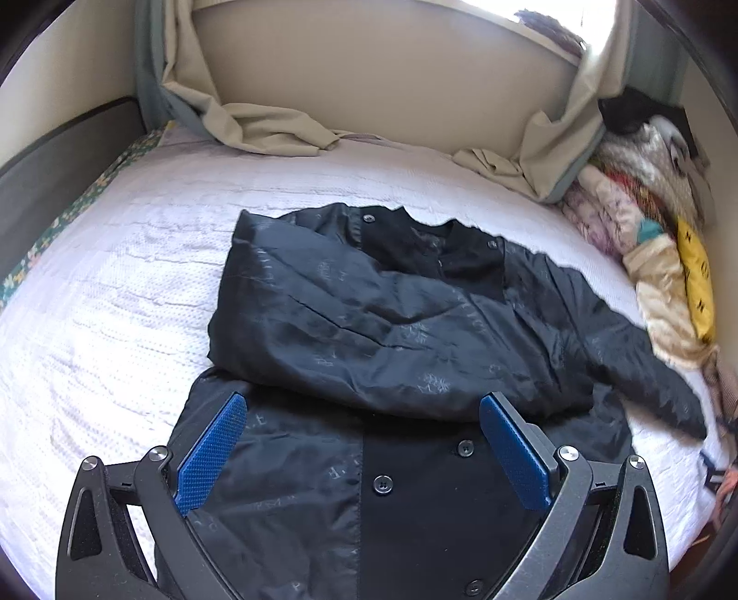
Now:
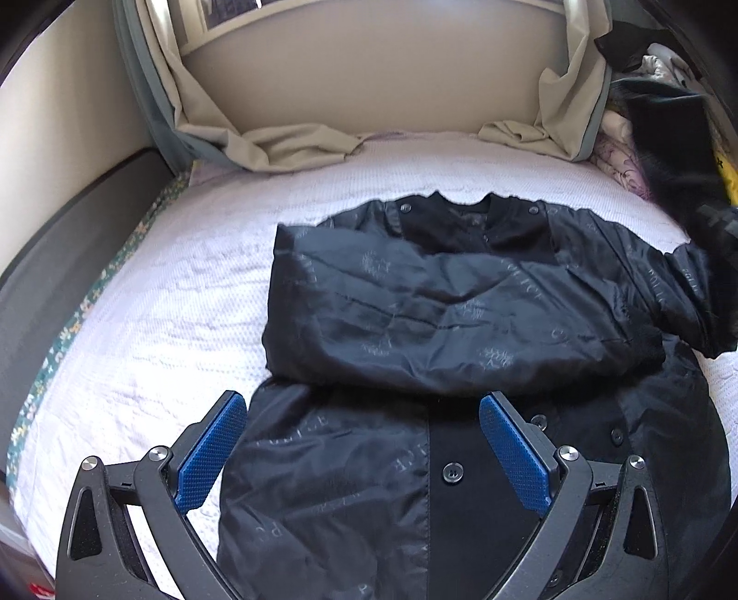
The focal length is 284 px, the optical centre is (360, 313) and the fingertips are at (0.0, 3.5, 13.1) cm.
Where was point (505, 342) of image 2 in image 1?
[444, 370]
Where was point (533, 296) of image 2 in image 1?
[477, 330]
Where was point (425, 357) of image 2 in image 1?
[367, 373]
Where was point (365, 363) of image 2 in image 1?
[308, 370]
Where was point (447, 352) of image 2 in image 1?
[388, 372]
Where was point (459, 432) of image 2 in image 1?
[390, 447]
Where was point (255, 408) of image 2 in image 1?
[195, 399]
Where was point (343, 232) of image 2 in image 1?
[305, 233]
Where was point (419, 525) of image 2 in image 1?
[349, 530]
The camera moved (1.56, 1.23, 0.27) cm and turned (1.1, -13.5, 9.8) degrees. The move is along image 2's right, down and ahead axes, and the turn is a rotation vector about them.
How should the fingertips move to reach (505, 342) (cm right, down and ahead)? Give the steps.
Match in image 1: (444, 370)
Lens distortion: too large to triangulate
Depth by eye ≈ 20.4 cm
Right of the camera ≈ 11.6 cm
Down from the camera ≈ 2.3 cm
From the fingertips = (right, down, depth) - fingertips = (11.6, 2.3, 20.4) - (0.0, 3.5, 13.1) = (11.6, -1.2, 7.3) cm
Would closing now pinch that exact spot? no
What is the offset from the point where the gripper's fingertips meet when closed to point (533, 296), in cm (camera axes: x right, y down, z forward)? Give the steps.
Match in image 1: (477, 330)
Lens distortion: too large to triangulate
Depth by eye ≈ 23.0 cm
Right of the camera ≈ 16.2 cm
Down from the camera ≈ -1.7 cm
From the fingertips = (right, down, depth) - fingertips = (16.2, -1.7, 23.0) - (0.0, 3.5, 13.1) = (16.2, -5.2, 9.9) cm
Would closing now pinch that exact spot? no
